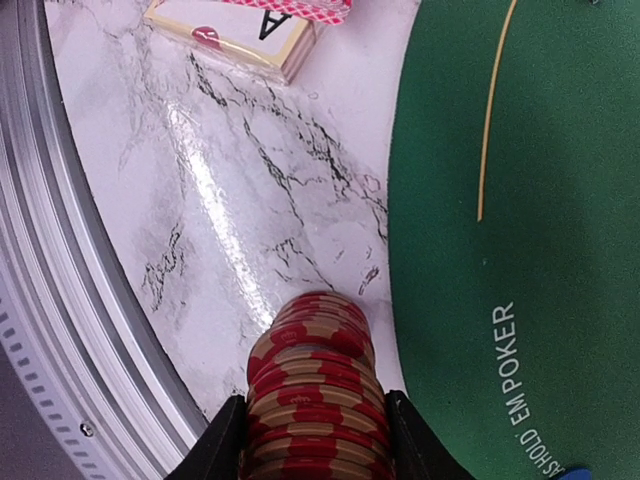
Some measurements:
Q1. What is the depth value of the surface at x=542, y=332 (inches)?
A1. 5.1 inches

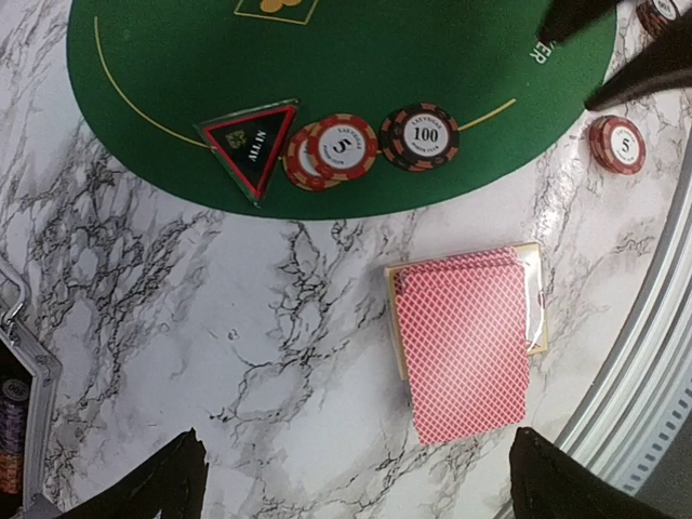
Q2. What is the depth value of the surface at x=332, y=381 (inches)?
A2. 8.7 inches

